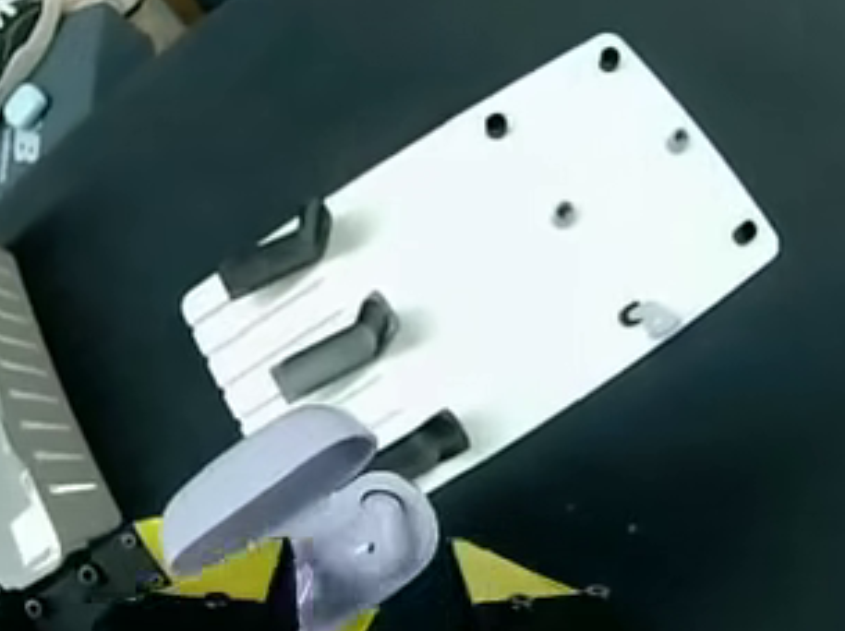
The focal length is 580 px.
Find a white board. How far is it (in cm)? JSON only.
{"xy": [569, 203], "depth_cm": 27.5}
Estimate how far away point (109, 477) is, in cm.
32.9
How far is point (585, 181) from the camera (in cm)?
28.3
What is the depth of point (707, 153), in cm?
27.1
